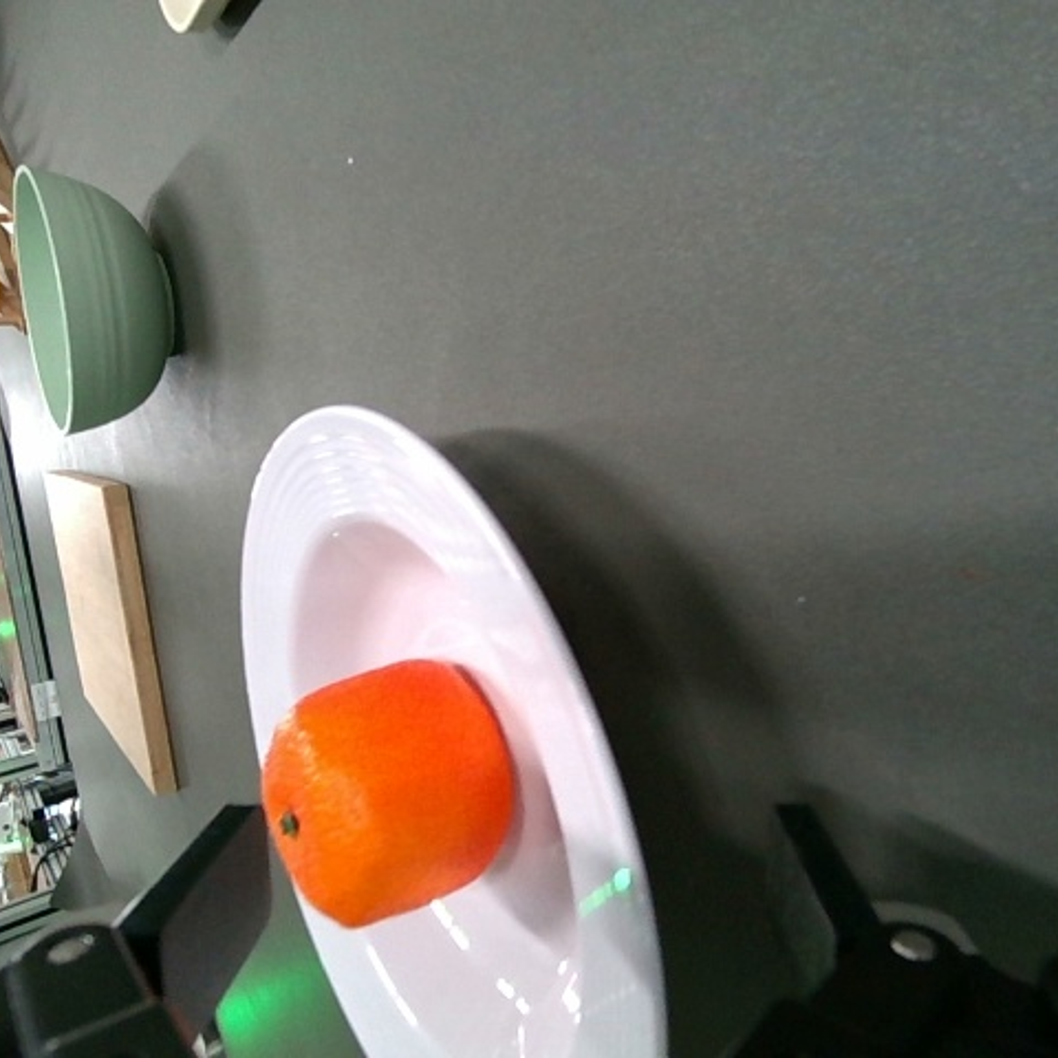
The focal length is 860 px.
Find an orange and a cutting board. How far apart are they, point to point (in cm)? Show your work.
Orange: pixel (386, 770), depth ~ 20.8 cm
Cutting board: pixel (93, 516), depth ~ 65.4 cm
Gap in the image plane ~ 32.4 cm
Depth gap = 65.4 - 20.8 = 44.6 cm
Total distance = sqrt(gap in the image plane**2 + depth gap**2) = sqrt(32.4**2 + 44.6**2) = 55.1 cm
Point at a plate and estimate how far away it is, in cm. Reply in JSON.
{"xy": [378, 560], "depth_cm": 25.2}
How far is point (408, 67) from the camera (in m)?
0.230
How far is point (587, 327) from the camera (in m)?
0.190
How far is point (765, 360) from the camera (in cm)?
15.3
